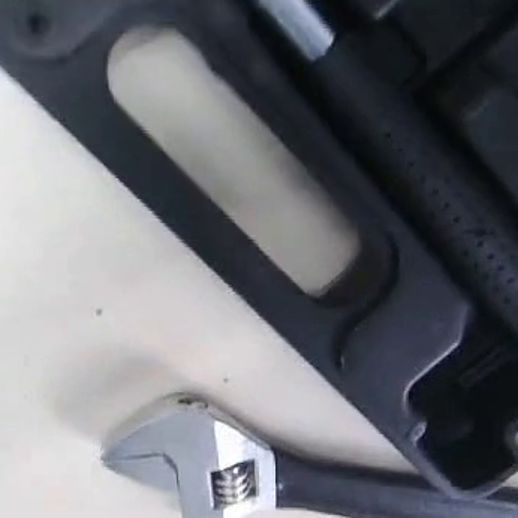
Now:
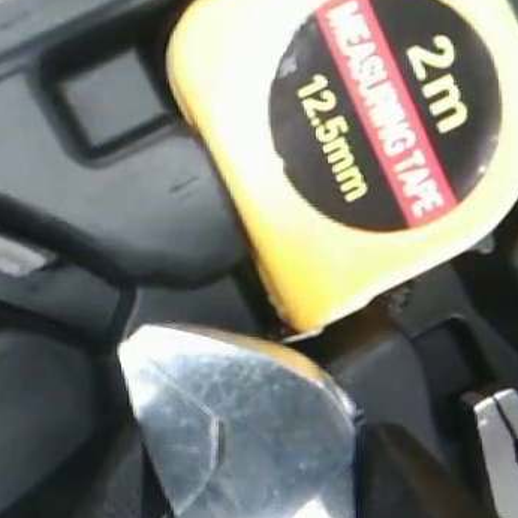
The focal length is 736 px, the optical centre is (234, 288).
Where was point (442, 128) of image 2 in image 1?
out of view
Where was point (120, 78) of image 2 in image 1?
out of view
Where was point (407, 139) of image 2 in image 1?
out of view
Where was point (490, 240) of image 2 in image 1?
out of view
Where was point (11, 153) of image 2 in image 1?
out of view
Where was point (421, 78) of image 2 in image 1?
out of view
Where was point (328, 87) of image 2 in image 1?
out of view
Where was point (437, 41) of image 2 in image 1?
out of view
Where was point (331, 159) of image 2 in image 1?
out of view
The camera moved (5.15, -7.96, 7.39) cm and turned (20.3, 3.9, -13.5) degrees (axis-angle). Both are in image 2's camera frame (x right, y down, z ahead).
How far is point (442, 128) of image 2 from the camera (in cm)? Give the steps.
In image 1: out of view, so can't triangulate
Depth by eye ≈ 12.7 cm
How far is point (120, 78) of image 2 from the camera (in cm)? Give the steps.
In image 1: out of view, so can't triangulate
Depth by eye ≈ 13.1 cm
